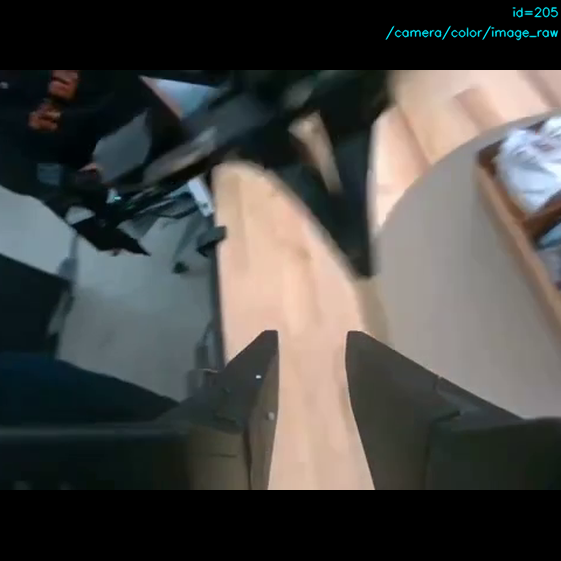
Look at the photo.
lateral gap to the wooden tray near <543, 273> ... Right: 21.4 cm
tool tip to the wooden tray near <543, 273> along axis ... 20.9 cm
